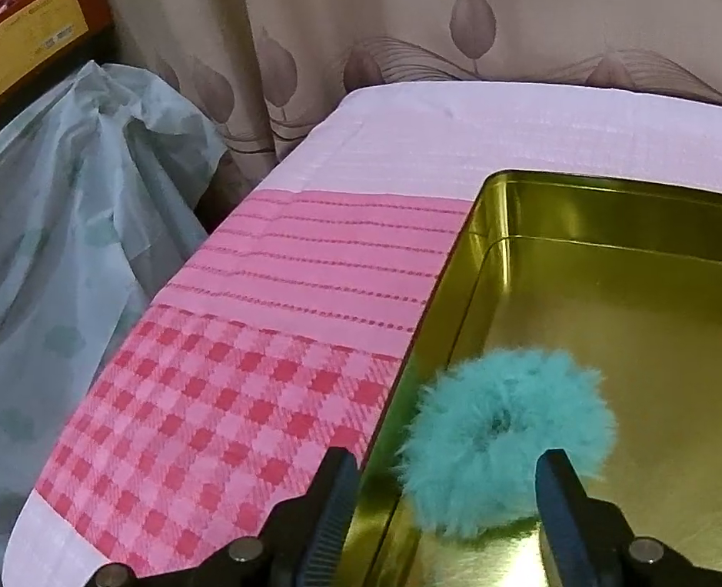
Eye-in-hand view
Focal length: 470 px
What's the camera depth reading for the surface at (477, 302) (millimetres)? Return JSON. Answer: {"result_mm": 230}
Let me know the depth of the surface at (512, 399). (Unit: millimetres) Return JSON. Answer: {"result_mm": 168}
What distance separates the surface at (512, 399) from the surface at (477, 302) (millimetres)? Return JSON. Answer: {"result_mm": 71}
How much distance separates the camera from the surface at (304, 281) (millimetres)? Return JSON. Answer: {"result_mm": 293}
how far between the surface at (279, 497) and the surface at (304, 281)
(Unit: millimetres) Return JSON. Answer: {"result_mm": 137}
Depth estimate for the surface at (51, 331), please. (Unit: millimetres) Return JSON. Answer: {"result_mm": 592}
